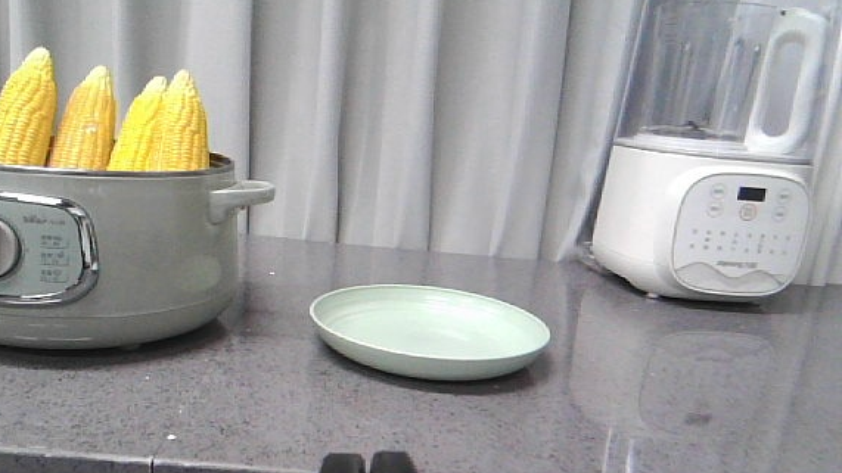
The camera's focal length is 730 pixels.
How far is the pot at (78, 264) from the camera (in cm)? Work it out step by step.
Real span ≈ 12.1 cm
Edge pixels: (72, 347), (86, 172)
Apparent span = sqrt((86 - 72)^2 + (347 - 172)^2) = 176 px
Distance from the camera = focal length * real span / apparent span = 730 * 12.1 / 176 = 50.2 cm
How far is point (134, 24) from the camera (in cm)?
92.9
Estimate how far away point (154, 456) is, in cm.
40.7
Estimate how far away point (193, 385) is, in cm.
50.2
